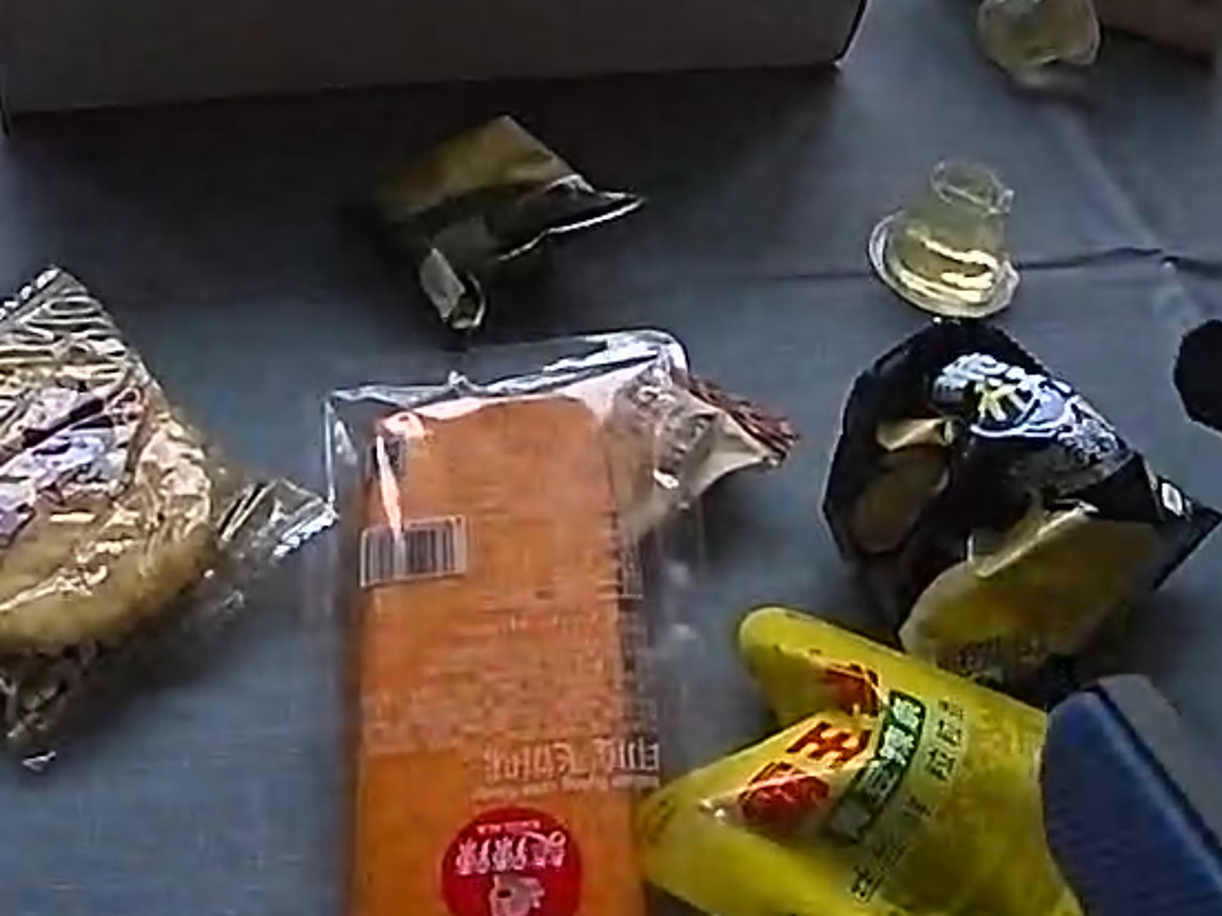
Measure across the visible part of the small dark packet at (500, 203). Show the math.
Real span ≈ 5.0 cm
Opposite edges: (411, 273), (561, 156)
Apparent span = √((561 - 411)² + (273 - 156)²) = 190 px
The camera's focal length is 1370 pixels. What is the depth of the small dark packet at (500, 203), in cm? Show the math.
Depth = focal length · real span / apparent span = 1370 · 5.0 / 190 = 36.1 cm
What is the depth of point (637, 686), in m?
0.26
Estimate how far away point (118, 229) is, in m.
0.37
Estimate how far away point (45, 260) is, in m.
0.36
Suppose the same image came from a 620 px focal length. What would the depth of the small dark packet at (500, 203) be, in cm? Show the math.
Depth = focal length · real span / apparent span = 620 · 5.0 / 190 = 16.3 cm
